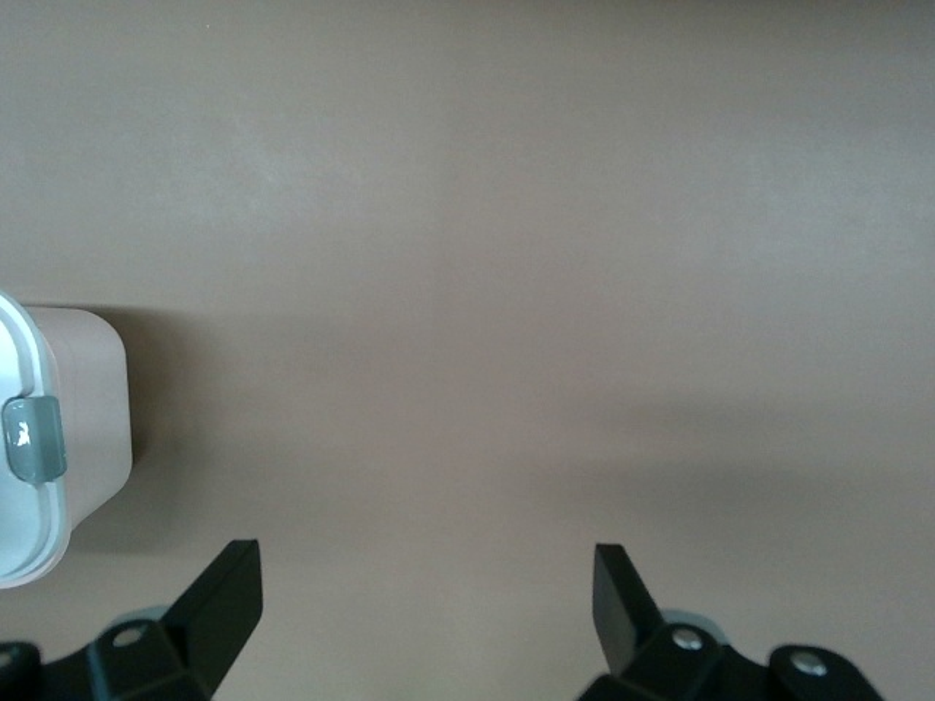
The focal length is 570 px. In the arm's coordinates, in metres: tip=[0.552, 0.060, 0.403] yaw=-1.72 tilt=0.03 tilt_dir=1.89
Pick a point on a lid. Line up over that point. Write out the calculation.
Lid: pixel (34, 517)
Going straight down, the gripper lands at: (465, 361)
Error right in the picture ≈ -0.330 m
Error up in the picture ≈ -0.095 m
Picture right, in the arm's axes = (cos(yaw), sin(yaw)) = (cos(-1.72), sin(-1.72)) = (-0.149, -0.989)
Picture up, in the arm's axes = (-sin(yaw), cos(yaw)) = (0.989, -0.149)
Move = error right · picture right + error up · picture up = -0.330 · (-0.149, -0.989) + (-0.095) · (0.989, -0.149) = (-0.045, 0.341) m
Goal = tip + move = (0.552, 0.060) + (-0.045, 0.341) = (0.507, 0.401) m
Distance to move = √((-0.045)² + 0.341²) = 0.344 m
Lined up already (within 0.02 m)? 0.344 ≥ 0.02, so no
